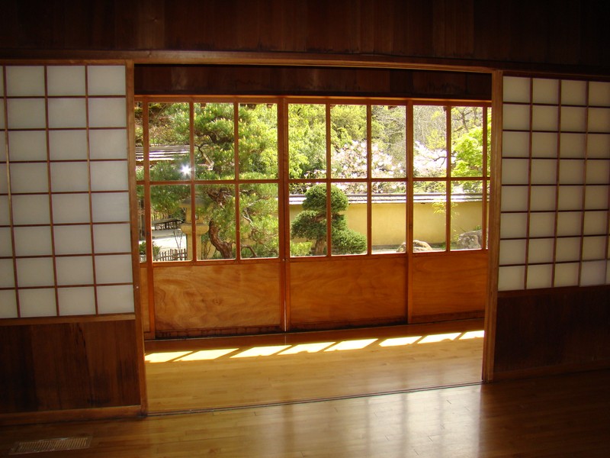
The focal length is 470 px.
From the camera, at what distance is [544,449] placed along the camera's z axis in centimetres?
241

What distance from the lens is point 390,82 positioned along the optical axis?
4395 millimetres

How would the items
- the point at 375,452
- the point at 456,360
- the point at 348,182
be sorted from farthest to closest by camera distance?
the point at 348,182, the point at 456,360, the point at 375,452

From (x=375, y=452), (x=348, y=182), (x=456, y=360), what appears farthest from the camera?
(x=348, y=182)

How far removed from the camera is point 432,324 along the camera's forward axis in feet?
15.2

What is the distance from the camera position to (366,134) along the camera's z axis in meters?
4.50

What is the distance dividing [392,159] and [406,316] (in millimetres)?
1556

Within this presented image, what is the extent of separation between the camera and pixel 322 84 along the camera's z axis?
427 cm

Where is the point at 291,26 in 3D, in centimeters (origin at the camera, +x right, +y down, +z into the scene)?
(-8, -121, 282)

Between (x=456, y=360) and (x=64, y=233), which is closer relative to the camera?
(x=64, y=233)

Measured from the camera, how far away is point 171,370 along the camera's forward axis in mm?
3537

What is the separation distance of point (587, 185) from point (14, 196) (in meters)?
3.80

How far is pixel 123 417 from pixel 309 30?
102 inches

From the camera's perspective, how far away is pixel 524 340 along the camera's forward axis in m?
3.29

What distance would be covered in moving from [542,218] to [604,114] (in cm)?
90

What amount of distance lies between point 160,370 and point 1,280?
1.29 m

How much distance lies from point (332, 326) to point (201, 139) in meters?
2.12

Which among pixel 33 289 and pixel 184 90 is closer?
pixel 33 289

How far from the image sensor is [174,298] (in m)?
4.27

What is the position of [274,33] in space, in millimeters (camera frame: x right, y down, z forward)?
(-184, -1166, 2805)

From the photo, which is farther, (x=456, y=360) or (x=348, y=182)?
(x=348, y=182)

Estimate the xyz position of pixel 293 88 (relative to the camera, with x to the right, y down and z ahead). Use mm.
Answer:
(-106, -1261, 4238)

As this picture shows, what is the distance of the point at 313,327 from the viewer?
4.46 m
